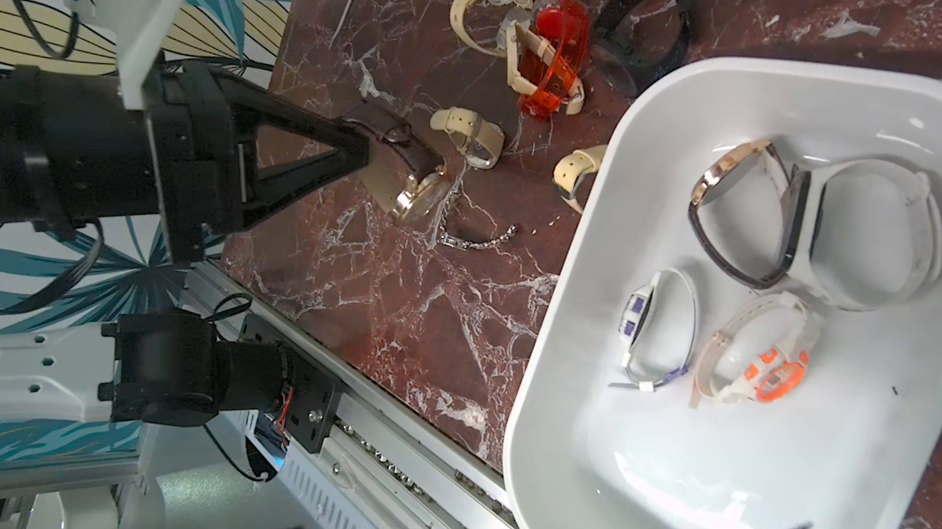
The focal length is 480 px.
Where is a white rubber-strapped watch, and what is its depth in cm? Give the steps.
Position in the image: (776, 369)
Endpoints: (750, 301), (756, 400)
Size in pixels = √((756 - 750)² + (400 - 301)²) = 99 px
Real size ≈ 5.0 cm
Depth = focal length × real size / size in pixels = 480 × 5.0 / 99 = 24.2 cm
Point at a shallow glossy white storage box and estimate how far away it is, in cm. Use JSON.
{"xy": [662, 494], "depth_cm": 27.5}
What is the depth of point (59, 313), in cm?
60.5
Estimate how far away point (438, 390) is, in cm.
38.9
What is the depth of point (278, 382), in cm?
47.9
